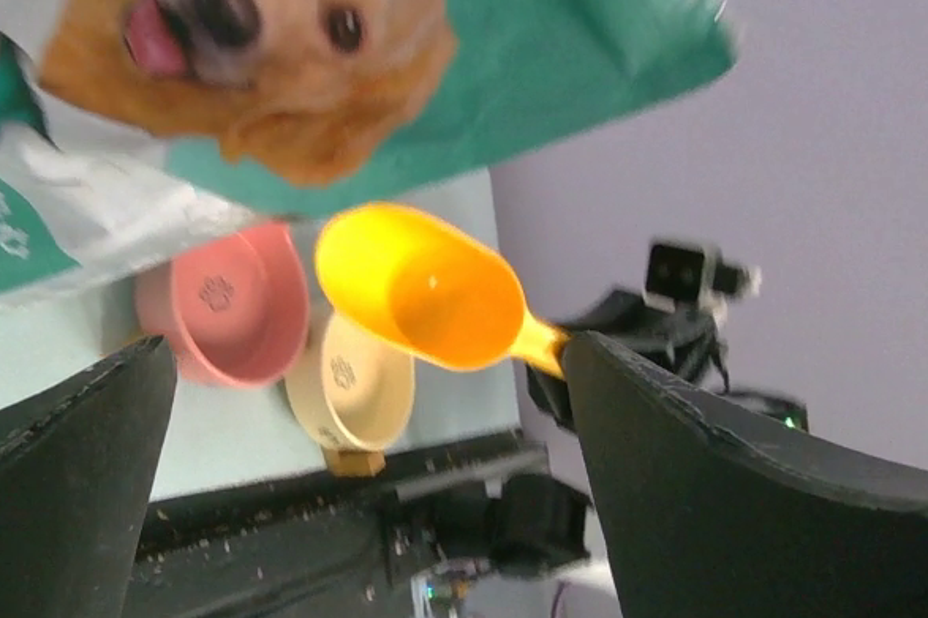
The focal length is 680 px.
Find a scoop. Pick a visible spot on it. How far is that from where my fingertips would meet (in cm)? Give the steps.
Where the fingertips would meet: pixel (369, 354), depth ≈ 14.9 cm
Scoop: pixel (419, 285), depth ≈ 32.7 cm
Ahead = object depth − fingertip depth = 32.7 − 14.9 = 17.8 cm
Right of the fingertips ≈ 2.2 cm
Down from the fingertips ≈ -1.0 cm
Total distance = √(ahead² + right² + down²) = √(17.8² + 2.2² + (-1.0)²) = 18.0 cm
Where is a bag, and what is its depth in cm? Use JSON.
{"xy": [29, 201], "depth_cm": 25.9}
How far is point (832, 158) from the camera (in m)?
0.787
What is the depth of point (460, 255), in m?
0.323
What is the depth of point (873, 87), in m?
0.771
